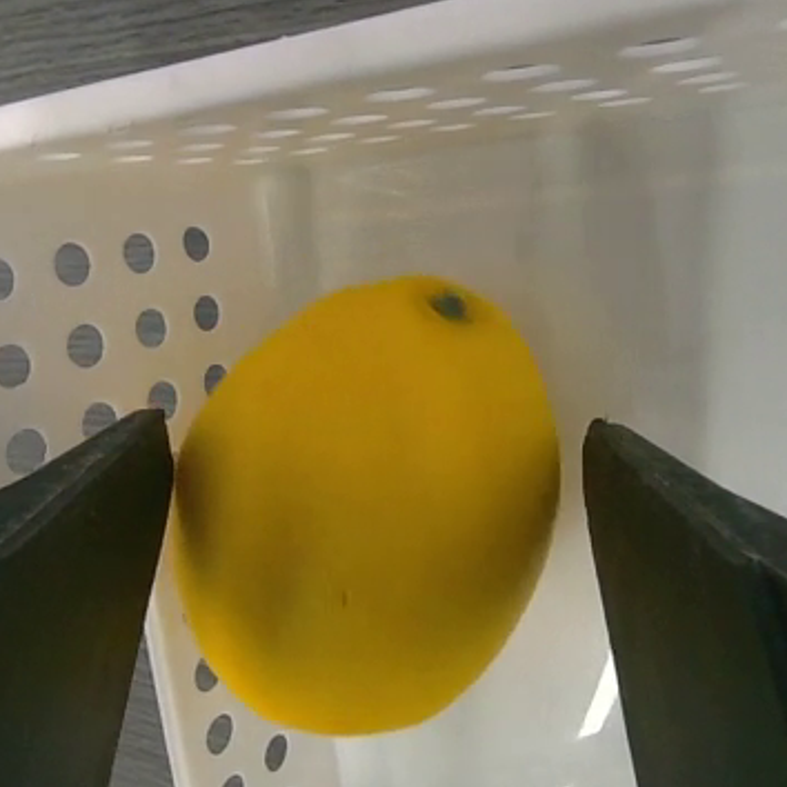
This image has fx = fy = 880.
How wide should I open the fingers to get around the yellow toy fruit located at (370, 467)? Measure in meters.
It measures about 0.063 m.
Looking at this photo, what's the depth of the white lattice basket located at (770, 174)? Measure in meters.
The depth is 0.146 m.
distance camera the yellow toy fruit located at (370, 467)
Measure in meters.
Roughly 0.125 m.
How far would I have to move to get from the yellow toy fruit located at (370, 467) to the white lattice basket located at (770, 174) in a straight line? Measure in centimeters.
Straight line: 8.4 cm.
